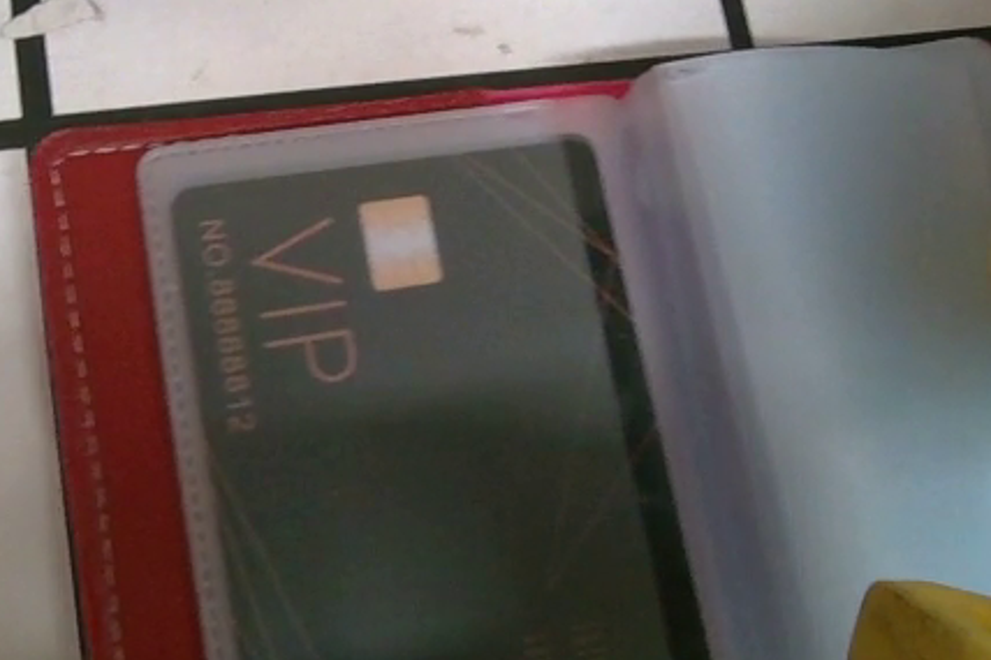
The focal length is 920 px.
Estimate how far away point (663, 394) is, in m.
0.12
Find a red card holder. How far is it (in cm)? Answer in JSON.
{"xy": [128, 538], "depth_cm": 10.6}
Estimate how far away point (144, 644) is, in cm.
10.4
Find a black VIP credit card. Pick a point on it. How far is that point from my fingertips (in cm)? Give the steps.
Where the fingertips would meet: at (402, 623), depth ≈ 9.4 cm
Black VIP credit card: at (468, 649), depth ≈ 10.8 cm
Forward = object depth - fingertip depth = 10.8 - 9.4 = 1.4 cm
Right of the fingertips ≈ 0.8 cm
Down from the fingertips ≈ 0.8 cm
Total distance = √(forward² + right² + down²) = √(1.4² + 0.8² + 0.8²) = 1.8 cm
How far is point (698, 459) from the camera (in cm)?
11.7
